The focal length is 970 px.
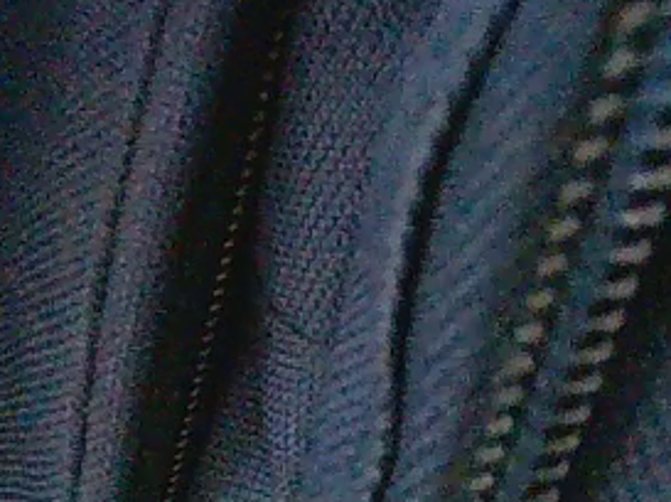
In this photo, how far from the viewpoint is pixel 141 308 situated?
9.6cm

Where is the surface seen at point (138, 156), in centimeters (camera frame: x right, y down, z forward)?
(-1.8, -0.9, 9.1)

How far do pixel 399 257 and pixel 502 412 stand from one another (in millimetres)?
10

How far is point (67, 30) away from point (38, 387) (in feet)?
0.122

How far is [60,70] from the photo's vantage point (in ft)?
0.307

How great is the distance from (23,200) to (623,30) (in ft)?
0.227

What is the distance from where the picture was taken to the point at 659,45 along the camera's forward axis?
4.6cm

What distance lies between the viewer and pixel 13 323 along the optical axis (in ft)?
0.338

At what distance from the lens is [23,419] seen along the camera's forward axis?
0.346ft

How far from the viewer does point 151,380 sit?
10.0 cm

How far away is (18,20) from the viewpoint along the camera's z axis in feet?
0.310

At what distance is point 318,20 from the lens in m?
0.087

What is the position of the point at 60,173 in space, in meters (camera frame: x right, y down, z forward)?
(-0.027, -0.007, 0.096)

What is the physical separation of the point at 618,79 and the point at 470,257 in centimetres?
1.2

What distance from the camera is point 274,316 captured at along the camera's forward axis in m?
0.098

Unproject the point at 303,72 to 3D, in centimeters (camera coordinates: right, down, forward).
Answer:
(-0.3, -1.6, 8.9)
